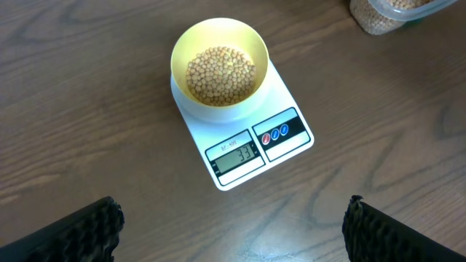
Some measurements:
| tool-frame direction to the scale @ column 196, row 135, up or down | Down. |
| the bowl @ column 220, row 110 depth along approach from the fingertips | 19.0 cm. |
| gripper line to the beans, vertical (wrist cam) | 0.2 cm up. |
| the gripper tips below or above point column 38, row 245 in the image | Above. |
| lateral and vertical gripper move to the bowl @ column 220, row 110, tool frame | 1.6 cm left / 2.8 cm down. |
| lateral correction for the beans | Left. |
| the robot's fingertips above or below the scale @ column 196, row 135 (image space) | Below. |
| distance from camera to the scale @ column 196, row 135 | 32.4 cm. |
